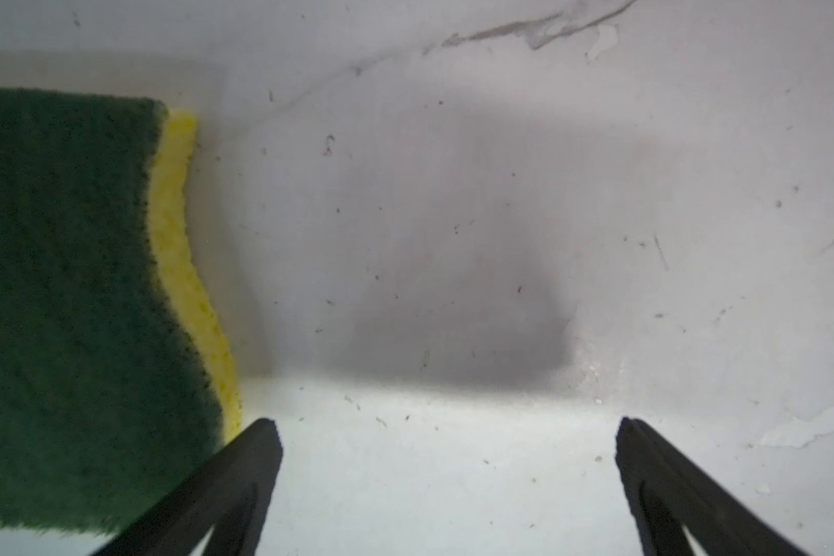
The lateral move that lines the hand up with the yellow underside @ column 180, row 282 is 7.8 cm left.
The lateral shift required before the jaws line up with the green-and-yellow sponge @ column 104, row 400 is 9.2 cm left.
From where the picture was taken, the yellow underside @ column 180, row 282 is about 9.9 cm away.
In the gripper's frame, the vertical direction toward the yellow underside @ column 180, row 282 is up.
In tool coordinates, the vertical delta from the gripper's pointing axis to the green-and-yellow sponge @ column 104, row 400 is 1.2 cm up.
